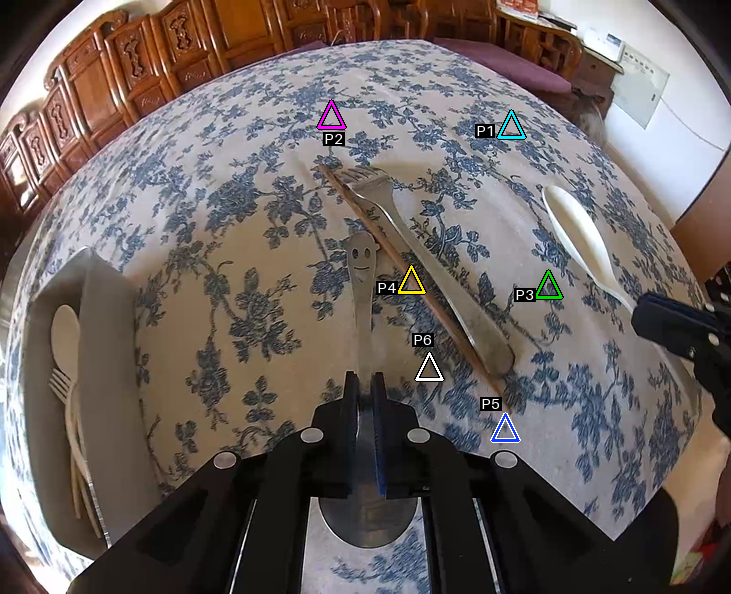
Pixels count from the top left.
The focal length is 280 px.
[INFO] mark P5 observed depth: 0.12 metres.
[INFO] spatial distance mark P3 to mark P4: 0.09 metres.
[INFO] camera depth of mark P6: 0.14 metres.
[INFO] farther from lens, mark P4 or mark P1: Mark P1.
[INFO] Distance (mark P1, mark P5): 0.30 metres.
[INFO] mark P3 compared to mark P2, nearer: Mark P3.
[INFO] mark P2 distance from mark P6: 0.26 metres.
